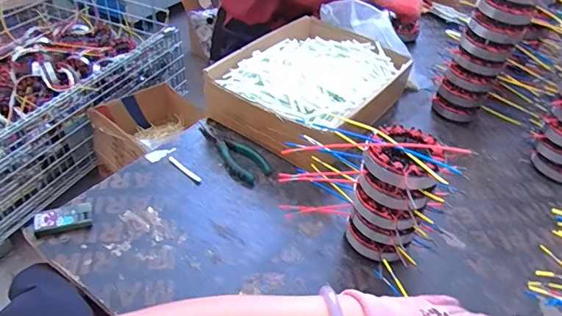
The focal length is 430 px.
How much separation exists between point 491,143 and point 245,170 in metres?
0.46

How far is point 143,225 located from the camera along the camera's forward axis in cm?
56.6

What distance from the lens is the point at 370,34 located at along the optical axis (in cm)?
83.7

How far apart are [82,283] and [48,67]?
0.88 metres

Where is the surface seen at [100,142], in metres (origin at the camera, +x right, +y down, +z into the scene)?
(-0.520, -0.043, 1.246)

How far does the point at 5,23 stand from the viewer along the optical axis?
1675 mm

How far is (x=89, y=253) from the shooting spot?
1.733ft

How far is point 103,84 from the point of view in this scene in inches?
47.99

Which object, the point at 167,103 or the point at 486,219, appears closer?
the point at 486,219

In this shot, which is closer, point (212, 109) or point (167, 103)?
point (212, 109)

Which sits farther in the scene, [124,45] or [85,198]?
[124,45]

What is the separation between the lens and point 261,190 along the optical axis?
63.1 cm

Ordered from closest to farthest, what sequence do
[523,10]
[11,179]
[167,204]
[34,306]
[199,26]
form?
[34,306] → [167,204] → [523,10] → [11,179] → [199,26]

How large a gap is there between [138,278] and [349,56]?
0.54 m

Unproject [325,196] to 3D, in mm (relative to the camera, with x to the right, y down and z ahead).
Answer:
(66, 57, 641)

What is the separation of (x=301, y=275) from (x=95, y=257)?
252 millimetres

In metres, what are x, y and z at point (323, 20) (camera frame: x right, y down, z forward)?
(0.085, -0.276, 0.872)

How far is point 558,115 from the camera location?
0.67 m

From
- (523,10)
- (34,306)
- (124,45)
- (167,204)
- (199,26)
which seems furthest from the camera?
(124,45)

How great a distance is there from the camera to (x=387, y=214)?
0.49 meters

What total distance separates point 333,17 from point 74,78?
813mm

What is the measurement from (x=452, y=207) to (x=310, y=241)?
9.19 inches

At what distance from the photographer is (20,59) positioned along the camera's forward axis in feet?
4.32
